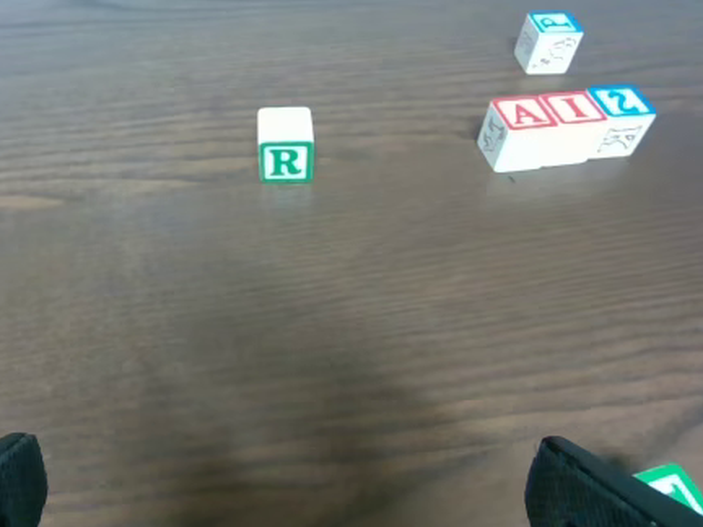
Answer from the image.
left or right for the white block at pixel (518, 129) right
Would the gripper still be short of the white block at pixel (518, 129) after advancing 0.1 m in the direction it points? Yes.
